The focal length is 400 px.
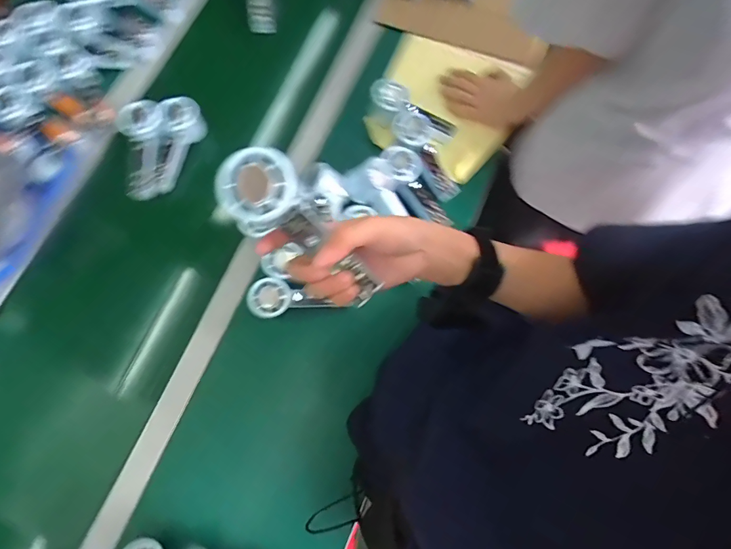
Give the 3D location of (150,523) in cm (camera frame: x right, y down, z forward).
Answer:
(-31.9, 36.8, 55.9)

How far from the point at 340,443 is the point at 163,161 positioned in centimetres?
56.0

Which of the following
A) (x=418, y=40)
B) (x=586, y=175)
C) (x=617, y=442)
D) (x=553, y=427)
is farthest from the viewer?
(x=418, y=40)

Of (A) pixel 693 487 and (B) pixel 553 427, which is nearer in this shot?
(A) pixel 693 487

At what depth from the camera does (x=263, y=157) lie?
0.978 feet

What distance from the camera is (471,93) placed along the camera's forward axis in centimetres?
72.9

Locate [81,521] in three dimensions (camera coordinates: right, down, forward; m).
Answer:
(-0.397, 0.345, 0.521)

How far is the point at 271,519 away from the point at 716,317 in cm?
63.7

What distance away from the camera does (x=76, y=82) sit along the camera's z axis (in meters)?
0.63

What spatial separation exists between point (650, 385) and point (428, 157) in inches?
20.10

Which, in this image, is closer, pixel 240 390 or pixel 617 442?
pixel 617 442

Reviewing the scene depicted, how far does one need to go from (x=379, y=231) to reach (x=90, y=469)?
22.75 inches

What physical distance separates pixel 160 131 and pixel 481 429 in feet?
2.10

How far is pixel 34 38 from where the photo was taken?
0.63m

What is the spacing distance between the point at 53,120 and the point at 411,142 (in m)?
0.59

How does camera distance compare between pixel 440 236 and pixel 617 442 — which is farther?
pixel 440 236

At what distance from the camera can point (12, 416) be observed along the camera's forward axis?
544mm

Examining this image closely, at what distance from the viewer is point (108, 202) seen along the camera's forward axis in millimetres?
763

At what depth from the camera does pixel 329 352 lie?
2.297 ft

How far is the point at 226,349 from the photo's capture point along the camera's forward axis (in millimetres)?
684

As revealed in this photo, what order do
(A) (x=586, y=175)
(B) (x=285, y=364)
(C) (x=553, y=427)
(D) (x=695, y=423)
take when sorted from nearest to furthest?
(D) (x=695, y=423) → (C) (x=553, y=427) → (A) (x=586, y=175) → (B) (x=285, y=364)

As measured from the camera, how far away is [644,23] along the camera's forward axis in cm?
44.4

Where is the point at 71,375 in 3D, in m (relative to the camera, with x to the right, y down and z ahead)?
(-0.460, 0.158, 0.585)
